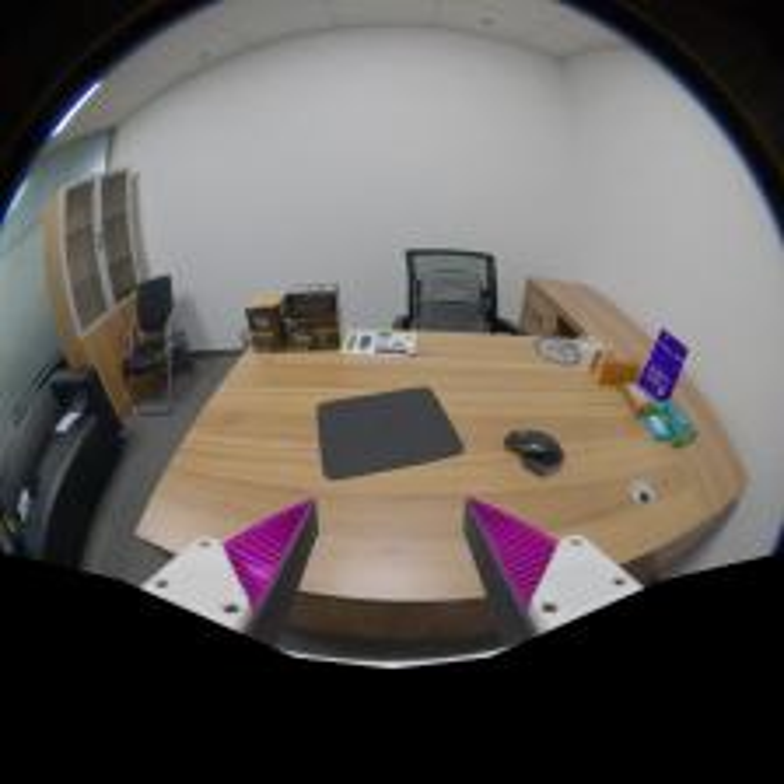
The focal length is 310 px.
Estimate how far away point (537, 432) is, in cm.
52.5
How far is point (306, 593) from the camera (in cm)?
33.7
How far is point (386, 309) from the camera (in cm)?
203.4
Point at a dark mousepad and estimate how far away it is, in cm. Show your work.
Position in the image: (390, 432)
Edge pixels: (318, 443), (449, 421)
Apparent span = sqrt((449 - 318)^2 + (443 - 421)^2) = 133 px
Real span ≈ 26.0 cm
Depth = focal length * real span / apparent span = 310 * 26.0 / 133 = 60.6 cm
